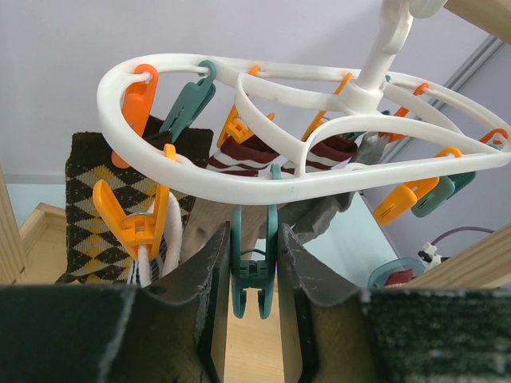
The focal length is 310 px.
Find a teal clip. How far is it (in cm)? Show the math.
Position in the image: (194, 97)
Edge pixels: (171, 132), (215, 66)
Size in pixels = √((215 - 171)² + (132 - 66)²) = 79 px
Actual size ≈ 5.9 cm
Depth = focal length · actual size / size in pixels = 310 · 5.9 / 79 = 23.2 cm
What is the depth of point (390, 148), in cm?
94.9
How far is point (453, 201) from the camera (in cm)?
80.0
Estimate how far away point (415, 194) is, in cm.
22.6
